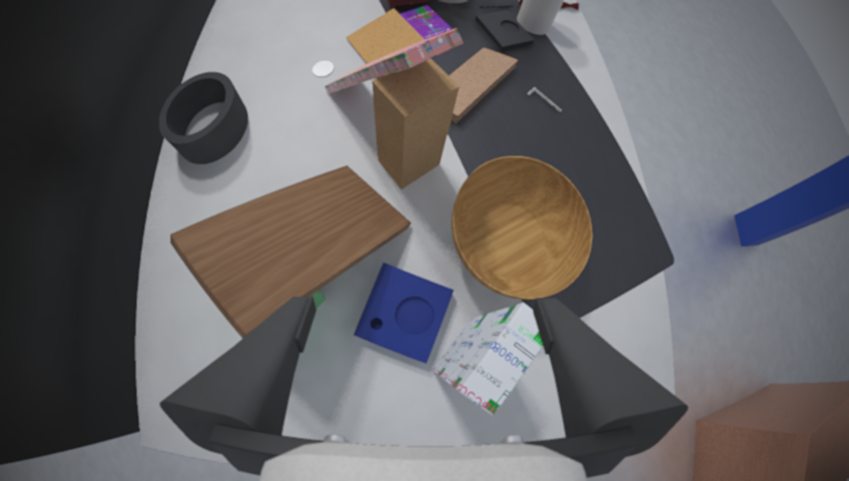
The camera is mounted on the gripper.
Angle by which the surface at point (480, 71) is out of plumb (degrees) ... 73 degrees
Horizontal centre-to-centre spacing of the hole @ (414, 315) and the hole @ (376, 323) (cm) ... 3 cm
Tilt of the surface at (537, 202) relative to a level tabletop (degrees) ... 47 degrees
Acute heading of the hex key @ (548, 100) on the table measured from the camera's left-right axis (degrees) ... 44 degrees
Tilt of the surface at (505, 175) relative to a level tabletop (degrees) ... 64 degrees
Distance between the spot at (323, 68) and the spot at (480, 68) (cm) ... 19 cm
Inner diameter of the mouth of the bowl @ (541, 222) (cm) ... 12 cm
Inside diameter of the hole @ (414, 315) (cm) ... 3 cm
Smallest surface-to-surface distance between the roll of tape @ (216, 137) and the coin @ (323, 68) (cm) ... 9 cm
